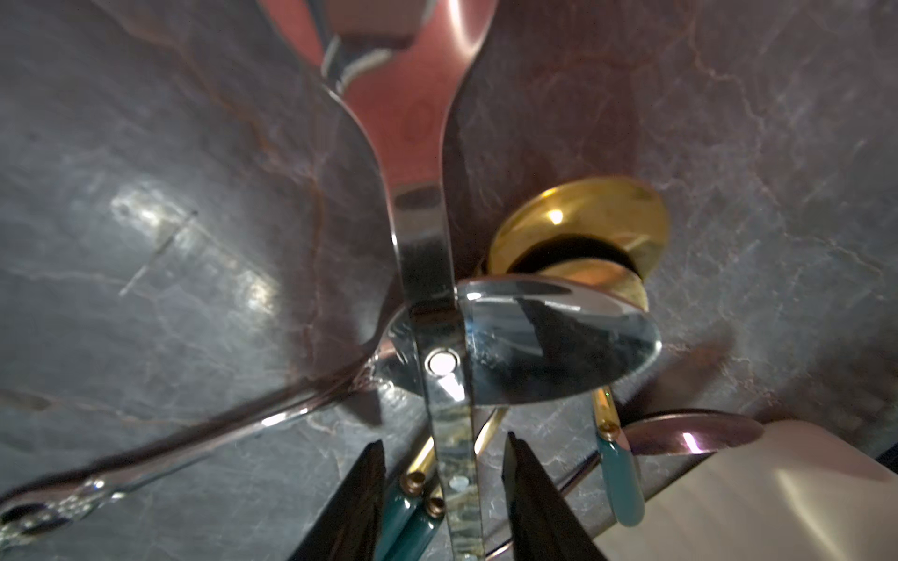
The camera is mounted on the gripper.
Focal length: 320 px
Q1. Fingertips: closer than 39 mm to the shiny steel spoon at pixel (421, 253)? Write 1 for yes and 0 for no.
A1. 0

